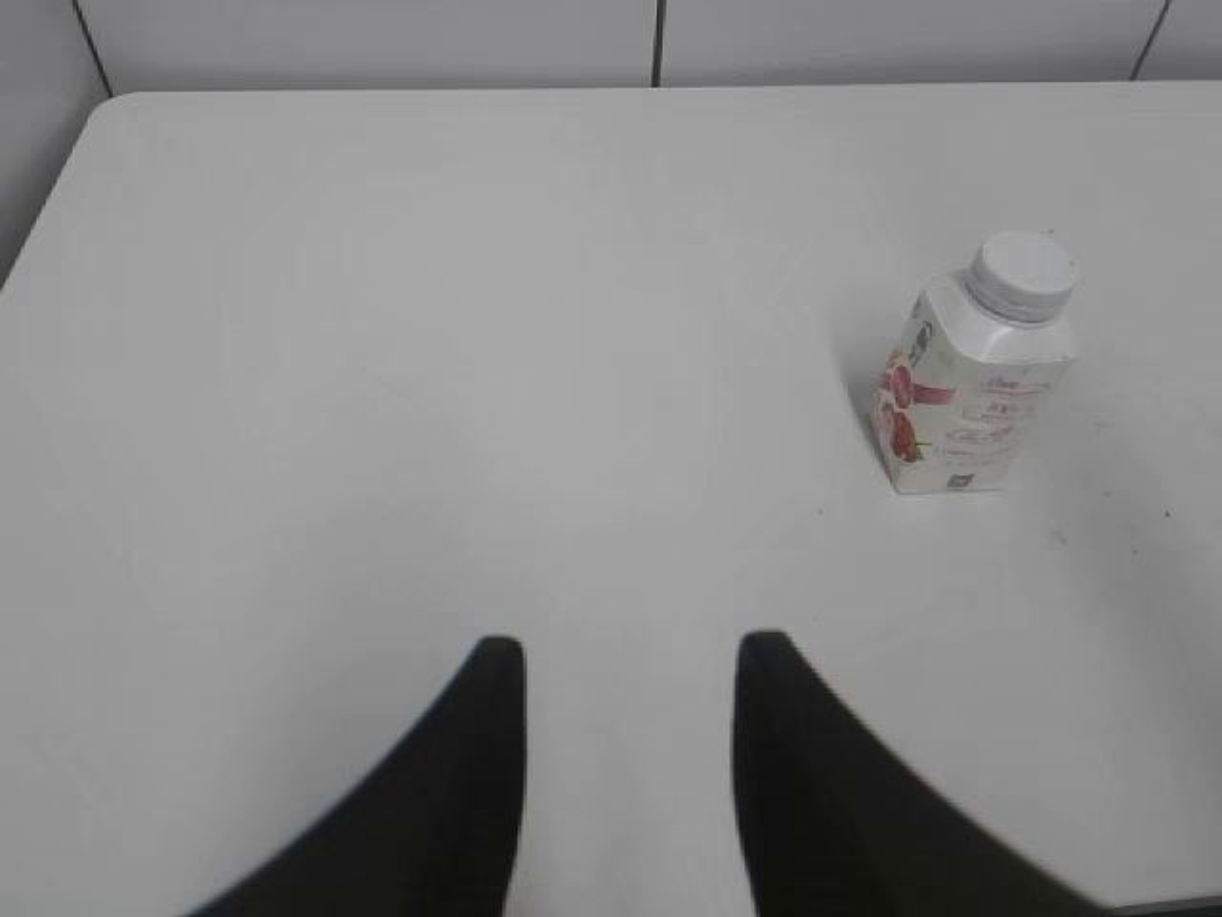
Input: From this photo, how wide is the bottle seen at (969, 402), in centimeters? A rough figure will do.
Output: about 6 cm
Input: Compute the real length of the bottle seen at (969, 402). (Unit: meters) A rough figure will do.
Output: about 0.13 m
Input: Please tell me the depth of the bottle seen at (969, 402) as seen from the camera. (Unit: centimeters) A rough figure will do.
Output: about 39 cm
